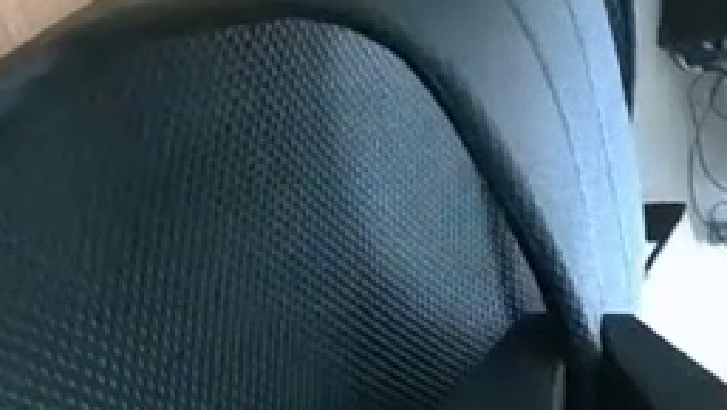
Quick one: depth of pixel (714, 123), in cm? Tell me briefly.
In camera coordinates, pixel (714, 123) has a depth of 288.3 centimeters.
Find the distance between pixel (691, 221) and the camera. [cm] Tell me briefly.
From where the picture was taken, pixel (691, 221) is about 272.5 centimeters away.
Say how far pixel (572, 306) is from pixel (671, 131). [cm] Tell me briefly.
Pixel (572, 306) and pixel (671, 131) sit about 273.1 centimeters from each other.
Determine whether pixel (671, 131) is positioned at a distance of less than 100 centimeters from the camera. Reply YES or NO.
NO.
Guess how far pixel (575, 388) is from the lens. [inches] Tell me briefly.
The distance from the camera to pixel (575, 388) is 3.8 inches.
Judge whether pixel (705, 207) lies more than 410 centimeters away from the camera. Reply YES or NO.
NO.
